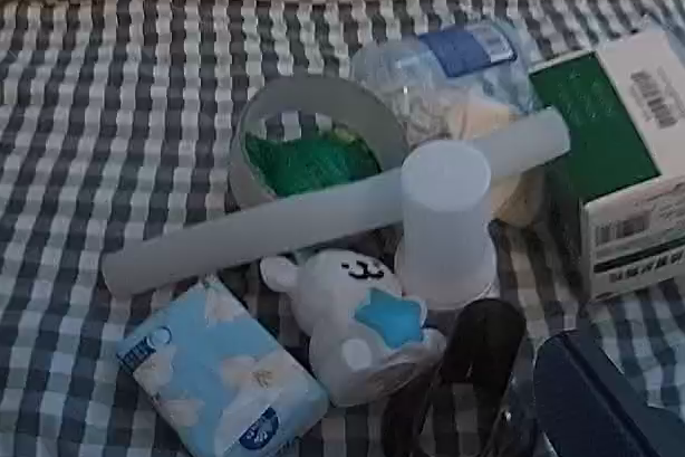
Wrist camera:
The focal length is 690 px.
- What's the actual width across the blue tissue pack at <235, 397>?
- 5.2 centimeters.
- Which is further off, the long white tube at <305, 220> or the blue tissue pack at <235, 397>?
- The long white tube.
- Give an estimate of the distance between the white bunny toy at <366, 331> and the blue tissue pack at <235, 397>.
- 5.3 centimeters.
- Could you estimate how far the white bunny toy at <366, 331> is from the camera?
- 24.0 centimeters.
